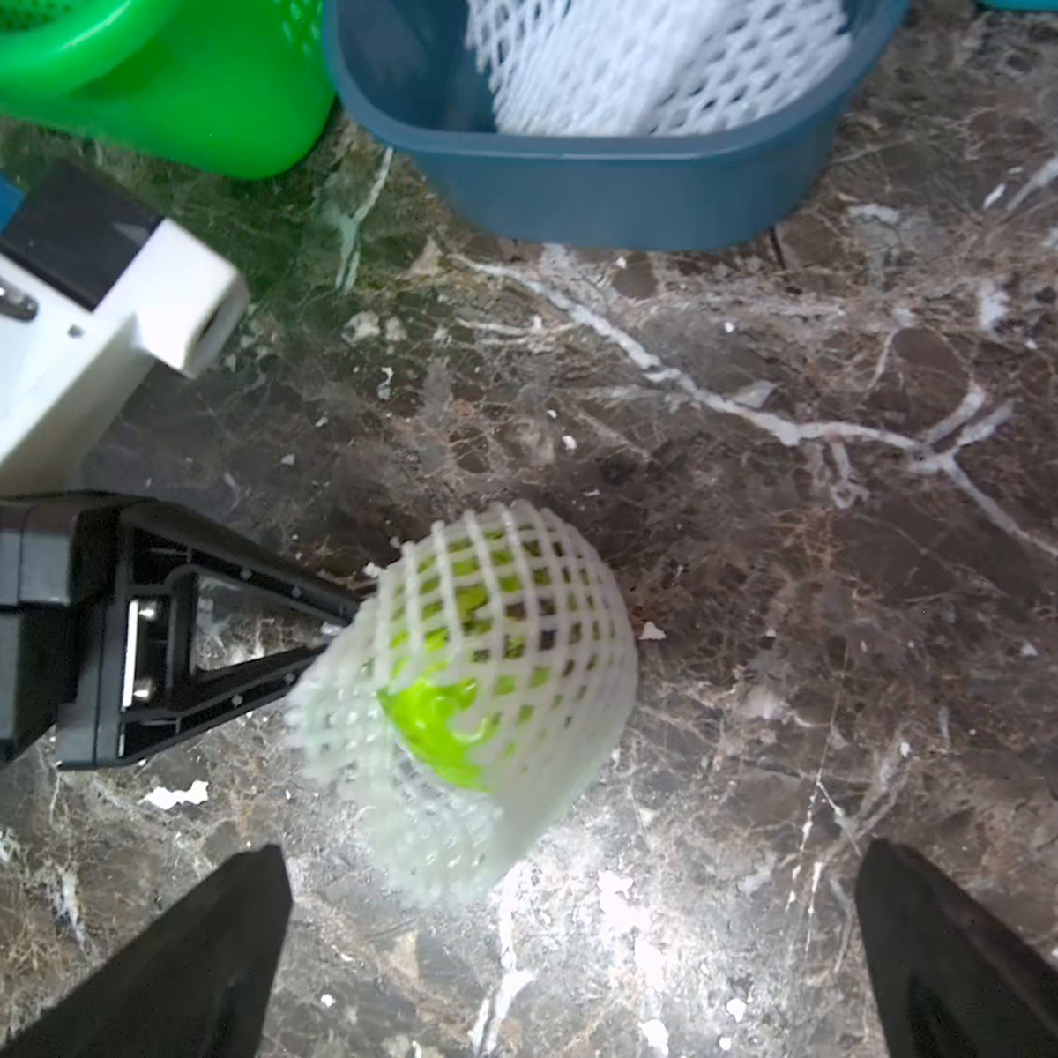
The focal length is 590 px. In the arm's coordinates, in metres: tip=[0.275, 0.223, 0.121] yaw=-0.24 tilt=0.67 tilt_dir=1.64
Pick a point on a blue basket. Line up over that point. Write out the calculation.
Blue basket: at (627, 192)
Going straight down, the gripper lands at: (642, 761)
Gap right in the image: about 0.006 m, after correcting for the viewing angle (in raw pixels, the point is left of the landing spot)
Gap up in the image: about 0.154 m
Image right, in the arm's axes = (cos(yaw), sin(yaw)) = (cos(-0.24), sin(-0.24)) = (0.971, -0.238)
Image up, in the arm's axes = (-sin(yaw), cos(yaw)) = (0.238, 0.971)
Move = gap right * image right + gap up * image up = 0.006 * (0.971, -0.238) + 0.154 * (0.238, 0.971) = (0.042, 0.148) m
New position = tip + move = (0.275, 0.223) + (0.042, 0.148) = (0.317, 0.371) m
Distance to move = sqrt(0.042^2 + 0.148^2) = 0.154 m
Lined up before the move (within 0.02 m)? 0.154 >= 0.02, so no
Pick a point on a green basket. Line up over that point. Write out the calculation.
Green basket: at (197, 82)
Going straight down, the gripper lands at: (642, 761)
Gap right in the image: about -0.135 m
Gap up in the image: about 0.208 m
Image right, in the arm's axes = (cos(yaw), sin(yaw)) = (cos(-0.24), sin(-0.24)) = (0.971, -0.238)
Image up, in the arm's axes = (-sin(yaw), cos(yaw)) = (0.238, 0.971)
Move = gap right * image right + gap up * image up = -0.135 * (0.971, -0.238) + 0.208 * (0.238, 0.971) = (-0.082, 0.234) m
New position = tip + move = (0.275, 0.223) + (-0.082, 0.234) = (0.193, 0.457) m
Distance to move = sqrt((-0.082)^2 + 0.234^2) = 0.248 m
Lined up before the move (within 0.02 m)? 0.248 >= 0.02, so no
